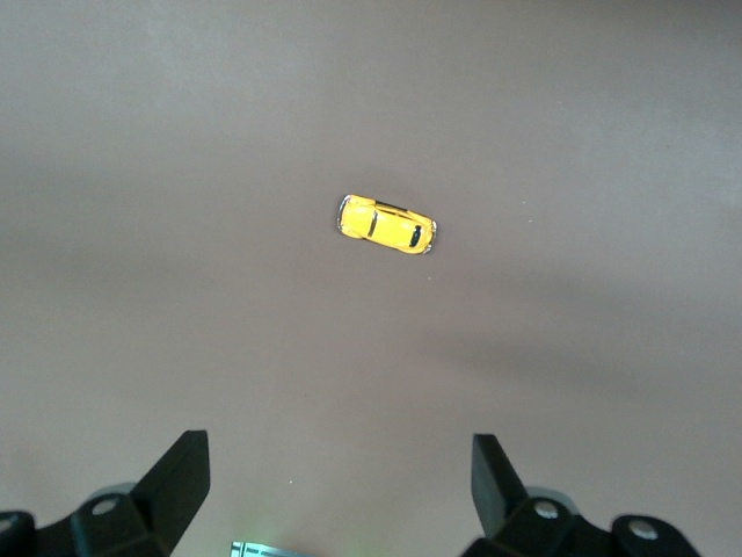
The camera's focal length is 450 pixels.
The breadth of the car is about 4.4 centimetres.
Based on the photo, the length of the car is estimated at 11.4 centimetres.
